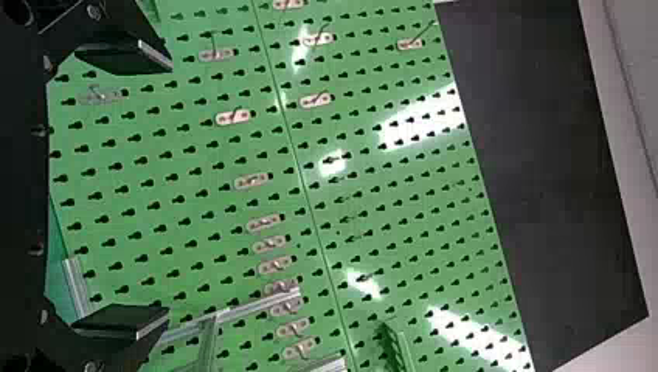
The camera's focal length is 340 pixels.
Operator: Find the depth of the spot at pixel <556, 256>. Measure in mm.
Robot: 1095mm
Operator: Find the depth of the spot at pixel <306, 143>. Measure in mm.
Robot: 815mm
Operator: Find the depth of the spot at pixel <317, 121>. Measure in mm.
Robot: 835mm
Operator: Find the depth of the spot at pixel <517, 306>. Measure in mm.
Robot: 1041mm
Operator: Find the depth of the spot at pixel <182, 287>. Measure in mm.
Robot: 713mm
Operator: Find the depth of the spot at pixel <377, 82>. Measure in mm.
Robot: 873mm
